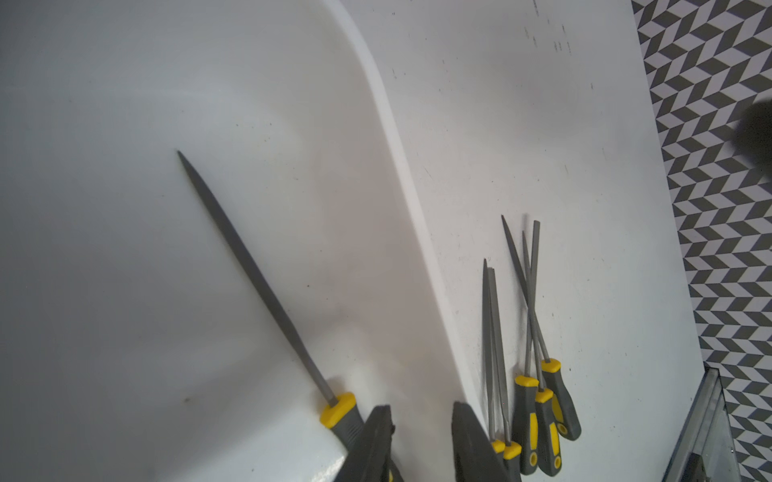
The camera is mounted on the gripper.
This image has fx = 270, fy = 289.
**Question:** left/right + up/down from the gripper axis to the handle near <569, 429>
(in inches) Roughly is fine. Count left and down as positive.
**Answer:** (-5, 5)

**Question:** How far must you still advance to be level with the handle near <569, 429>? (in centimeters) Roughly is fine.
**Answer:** 7

